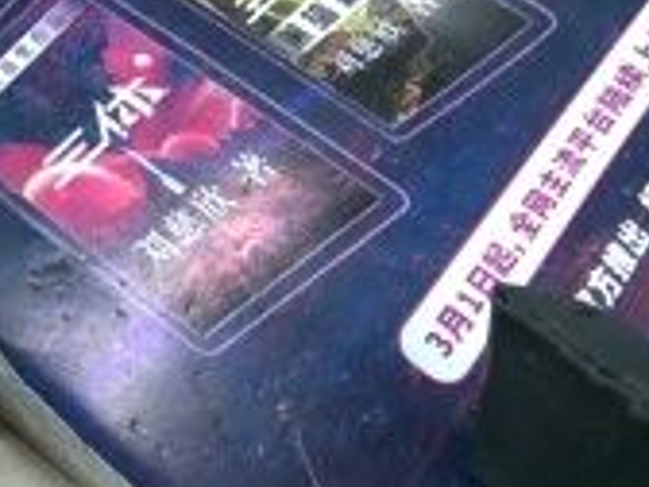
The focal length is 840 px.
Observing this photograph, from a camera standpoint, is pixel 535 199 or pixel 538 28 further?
pixel 538 28

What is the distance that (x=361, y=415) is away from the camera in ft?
0.31

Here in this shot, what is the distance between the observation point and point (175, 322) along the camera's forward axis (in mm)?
94

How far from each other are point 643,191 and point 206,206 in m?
0.06

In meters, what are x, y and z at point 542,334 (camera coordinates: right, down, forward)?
(0.020, 0.009, 0.085)

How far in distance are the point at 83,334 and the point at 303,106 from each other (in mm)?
46

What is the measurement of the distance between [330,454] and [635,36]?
8.9 centimetres

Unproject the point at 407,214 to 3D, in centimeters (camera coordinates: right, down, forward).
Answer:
(1.0, -0.4, 11.0)

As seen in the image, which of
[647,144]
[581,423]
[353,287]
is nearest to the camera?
[581,423]

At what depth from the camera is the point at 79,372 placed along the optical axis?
8.8cm

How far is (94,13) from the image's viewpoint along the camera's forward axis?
0.12 m

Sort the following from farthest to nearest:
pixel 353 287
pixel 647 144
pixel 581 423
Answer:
1. pixel 647 144
2. pixel 353 287
3. pixel 581 423

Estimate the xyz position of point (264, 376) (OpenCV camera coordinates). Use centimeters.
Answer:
(-0.7, 1.5, 9.4)

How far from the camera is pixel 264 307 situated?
0.322 feet

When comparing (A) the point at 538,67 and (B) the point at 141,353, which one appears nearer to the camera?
(B) the point at 141,353

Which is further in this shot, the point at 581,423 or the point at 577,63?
the point at 577,63

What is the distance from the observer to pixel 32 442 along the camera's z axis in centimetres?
8.9

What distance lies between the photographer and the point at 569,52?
138mm

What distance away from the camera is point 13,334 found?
8.8cm

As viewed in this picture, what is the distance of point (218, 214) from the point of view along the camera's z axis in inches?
4.03

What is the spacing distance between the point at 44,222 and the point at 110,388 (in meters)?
0.02

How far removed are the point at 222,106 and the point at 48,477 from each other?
0.174 feet

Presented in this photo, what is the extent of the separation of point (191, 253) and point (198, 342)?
0.01 m
